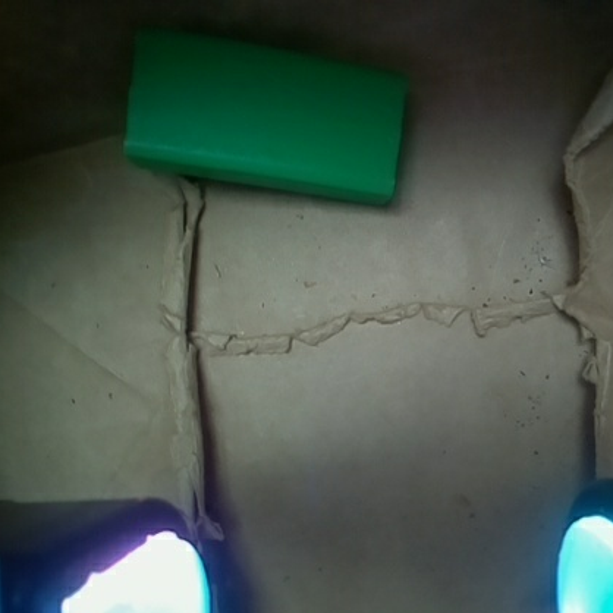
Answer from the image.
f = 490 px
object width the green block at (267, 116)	3cm
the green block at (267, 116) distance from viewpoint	12cm
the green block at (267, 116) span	7cm
